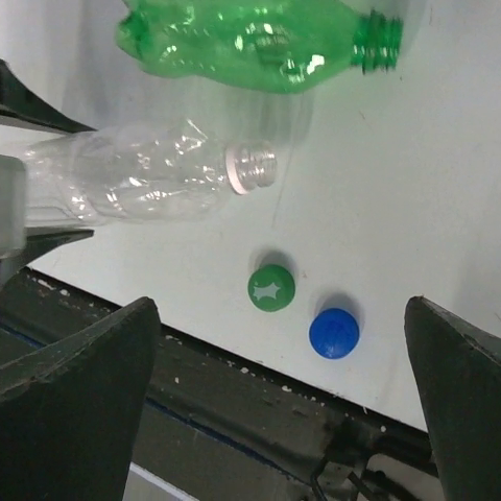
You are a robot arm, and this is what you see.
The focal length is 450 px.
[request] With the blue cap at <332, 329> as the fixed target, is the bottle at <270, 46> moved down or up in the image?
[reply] down
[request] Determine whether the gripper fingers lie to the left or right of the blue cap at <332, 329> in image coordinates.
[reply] left
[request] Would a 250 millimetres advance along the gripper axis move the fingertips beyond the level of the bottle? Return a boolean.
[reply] true
